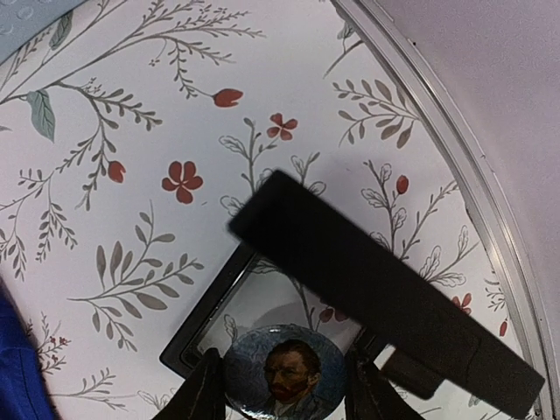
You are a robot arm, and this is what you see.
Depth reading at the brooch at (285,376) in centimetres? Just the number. 8.3
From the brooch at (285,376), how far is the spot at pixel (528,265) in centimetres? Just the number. 19.5
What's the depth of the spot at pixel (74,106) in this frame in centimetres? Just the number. 11.6
